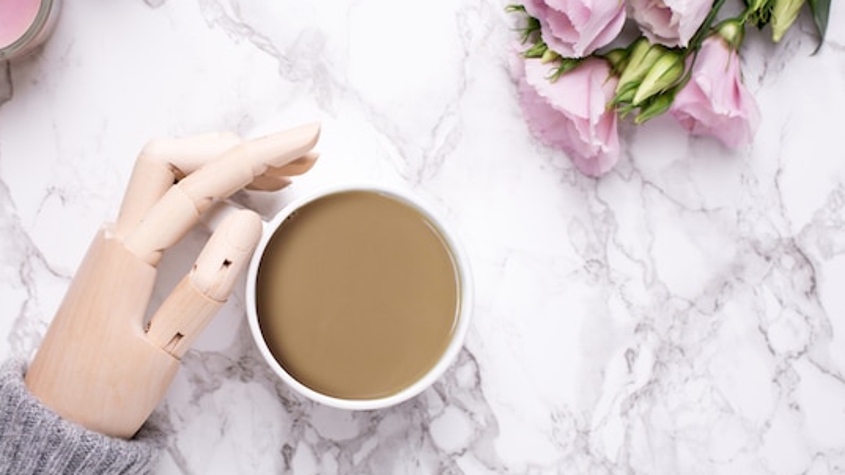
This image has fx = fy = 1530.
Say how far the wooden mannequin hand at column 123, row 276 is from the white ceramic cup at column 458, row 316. 0.148 metres
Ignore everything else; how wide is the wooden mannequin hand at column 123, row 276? 0.061 metres
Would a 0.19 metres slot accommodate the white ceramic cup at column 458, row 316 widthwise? yes
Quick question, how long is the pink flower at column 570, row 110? 0.068 metres
